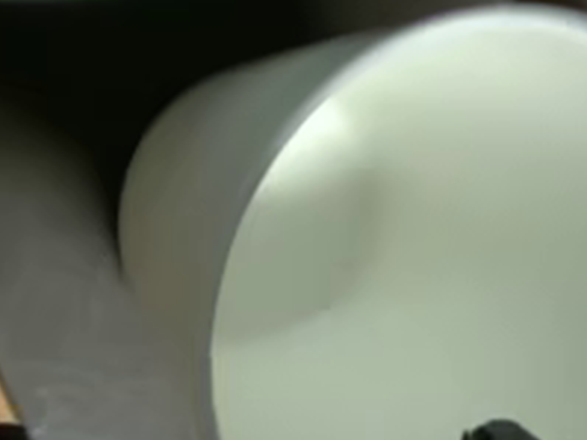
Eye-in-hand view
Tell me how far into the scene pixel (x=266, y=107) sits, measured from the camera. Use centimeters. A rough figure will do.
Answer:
around 12 centimeters
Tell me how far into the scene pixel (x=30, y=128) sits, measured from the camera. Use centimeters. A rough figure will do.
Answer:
around 17 centimeters
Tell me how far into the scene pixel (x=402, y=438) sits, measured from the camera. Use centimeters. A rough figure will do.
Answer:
around 16 centimeters
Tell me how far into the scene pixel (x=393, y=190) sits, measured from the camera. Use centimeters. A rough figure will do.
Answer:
around 19 centimeters
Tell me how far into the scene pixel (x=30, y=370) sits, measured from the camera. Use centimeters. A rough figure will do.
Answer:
around 18 centimeters
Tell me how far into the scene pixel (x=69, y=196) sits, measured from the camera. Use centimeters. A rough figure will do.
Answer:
around 18 centimeters
